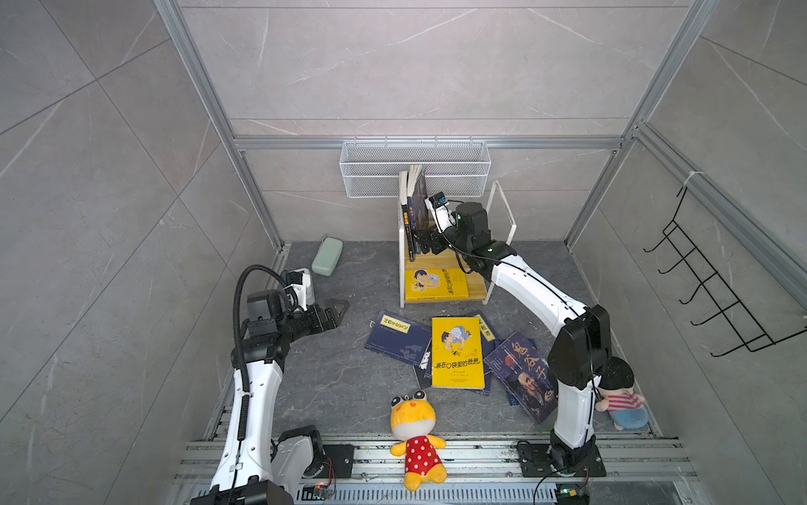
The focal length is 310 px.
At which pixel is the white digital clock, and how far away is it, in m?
(300, 284), 0.688 m
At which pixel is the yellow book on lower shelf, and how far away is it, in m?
(436, 283), 1.046 m
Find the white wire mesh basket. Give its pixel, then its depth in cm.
(368, 173), 90.4 cm
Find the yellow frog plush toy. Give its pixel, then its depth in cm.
(414, 418), 74.3 cm
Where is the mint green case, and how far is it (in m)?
(325, 260), 1.131 m
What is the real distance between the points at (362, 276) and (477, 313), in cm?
43.3
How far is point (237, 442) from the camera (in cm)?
41.8
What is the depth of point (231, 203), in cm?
97.2
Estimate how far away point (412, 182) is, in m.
0.795
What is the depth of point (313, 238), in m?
1.256
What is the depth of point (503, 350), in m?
0.888
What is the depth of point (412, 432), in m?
0.742
